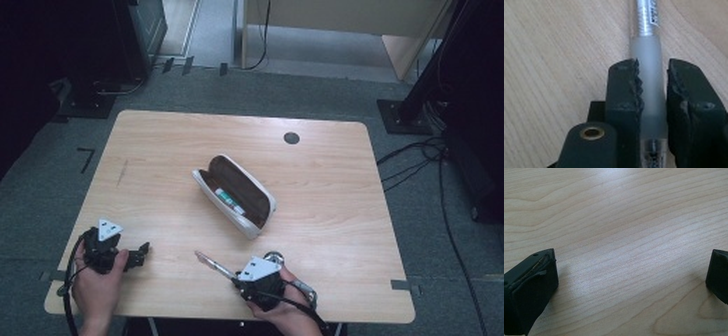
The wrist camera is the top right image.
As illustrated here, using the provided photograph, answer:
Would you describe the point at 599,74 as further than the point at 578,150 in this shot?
Yes

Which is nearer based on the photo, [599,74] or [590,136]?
[590,136]

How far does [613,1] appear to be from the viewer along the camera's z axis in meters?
0.133

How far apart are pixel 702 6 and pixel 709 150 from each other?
77mm

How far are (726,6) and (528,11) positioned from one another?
0.087 m

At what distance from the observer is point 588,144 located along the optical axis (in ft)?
0.222

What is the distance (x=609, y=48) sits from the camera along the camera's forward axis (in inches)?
4.89

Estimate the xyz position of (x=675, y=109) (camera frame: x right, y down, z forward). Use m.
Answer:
(0.017, 0.007, 0.084)

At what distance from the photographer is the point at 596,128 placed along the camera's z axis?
0.073 metres

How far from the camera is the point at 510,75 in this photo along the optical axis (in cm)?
12.1

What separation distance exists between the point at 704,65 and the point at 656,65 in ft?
0.107

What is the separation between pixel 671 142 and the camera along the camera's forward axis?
8.8cm

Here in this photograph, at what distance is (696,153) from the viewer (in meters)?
0.076

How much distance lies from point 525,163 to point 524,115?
0.057 feet

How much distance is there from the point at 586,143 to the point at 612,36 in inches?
2.65

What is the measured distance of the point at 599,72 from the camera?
0.394 feet

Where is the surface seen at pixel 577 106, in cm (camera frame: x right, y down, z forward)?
(-1.5, 0.8, 11.5)

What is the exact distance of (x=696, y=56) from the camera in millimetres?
121

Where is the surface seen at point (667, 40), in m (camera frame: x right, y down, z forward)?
(0.021, -0.018, 0.123)

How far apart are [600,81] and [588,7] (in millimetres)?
36
